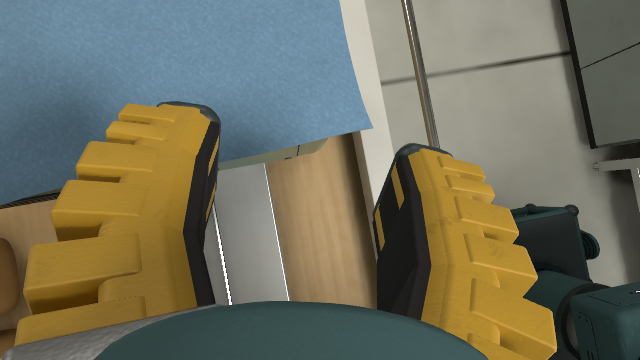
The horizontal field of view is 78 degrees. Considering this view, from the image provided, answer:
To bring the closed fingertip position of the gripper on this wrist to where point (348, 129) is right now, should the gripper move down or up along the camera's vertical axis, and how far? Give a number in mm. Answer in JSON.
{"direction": "up", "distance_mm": 29}

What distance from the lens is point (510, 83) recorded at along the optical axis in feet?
5.04

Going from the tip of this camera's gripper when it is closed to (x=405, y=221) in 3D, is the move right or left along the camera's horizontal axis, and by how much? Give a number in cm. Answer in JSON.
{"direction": "right", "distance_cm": 2.6}

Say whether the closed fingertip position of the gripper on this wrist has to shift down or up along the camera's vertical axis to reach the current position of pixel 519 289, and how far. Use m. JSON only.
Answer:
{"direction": "down", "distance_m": 0.021}

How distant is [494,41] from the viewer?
5.048 feet

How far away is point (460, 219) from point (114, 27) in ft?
0.65

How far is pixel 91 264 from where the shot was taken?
6.3 centimetres

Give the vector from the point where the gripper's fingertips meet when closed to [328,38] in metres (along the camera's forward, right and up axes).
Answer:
(0.094, 0.010, 0.078)

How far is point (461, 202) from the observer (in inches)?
3.87

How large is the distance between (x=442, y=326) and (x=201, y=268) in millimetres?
43

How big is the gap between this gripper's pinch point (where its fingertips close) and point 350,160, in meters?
0.47

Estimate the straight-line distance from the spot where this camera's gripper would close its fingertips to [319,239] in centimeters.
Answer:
46.7

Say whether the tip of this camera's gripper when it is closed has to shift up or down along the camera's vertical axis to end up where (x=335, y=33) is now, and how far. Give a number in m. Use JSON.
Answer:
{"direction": "up", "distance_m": 0.080}

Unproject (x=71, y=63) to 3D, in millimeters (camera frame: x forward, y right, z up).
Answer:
(203, -126, 59)

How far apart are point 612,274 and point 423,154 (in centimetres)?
182.9

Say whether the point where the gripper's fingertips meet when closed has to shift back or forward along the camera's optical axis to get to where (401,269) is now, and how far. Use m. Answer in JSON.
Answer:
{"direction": "back", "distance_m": 0.025}

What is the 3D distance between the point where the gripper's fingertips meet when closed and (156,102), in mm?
124

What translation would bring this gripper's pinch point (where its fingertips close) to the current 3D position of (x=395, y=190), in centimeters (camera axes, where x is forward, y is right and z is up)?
(-0.3, 2.7, -0.1)

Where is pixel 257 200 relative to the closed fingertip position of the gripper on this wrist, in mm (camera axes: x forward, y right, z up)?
(426, -80, -26)

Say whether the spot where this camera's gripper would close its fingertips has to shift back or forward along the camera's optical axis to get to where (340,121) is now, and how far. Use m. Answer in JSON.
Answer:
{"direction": "forward", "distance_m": 0.092}
